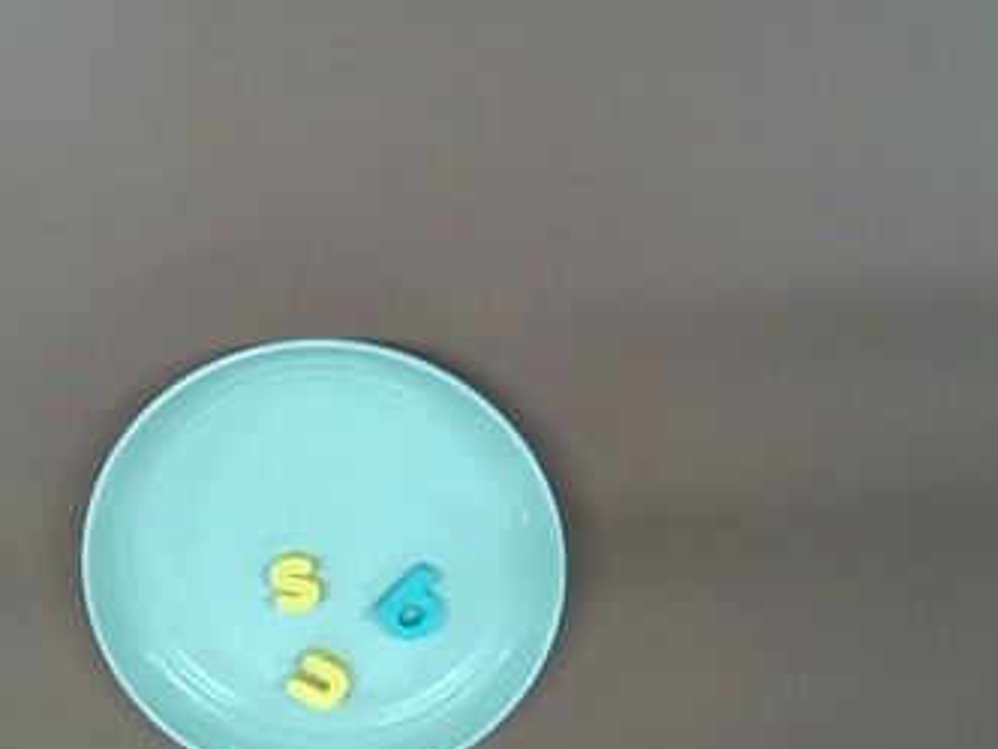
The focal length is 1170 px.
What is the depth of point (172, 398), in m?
0.458
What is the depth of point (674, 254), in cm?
46.2
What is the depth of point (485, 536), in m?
0.491
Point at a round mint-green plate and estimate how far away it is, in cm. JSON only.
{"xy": [350, 455], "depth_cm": 48.3}
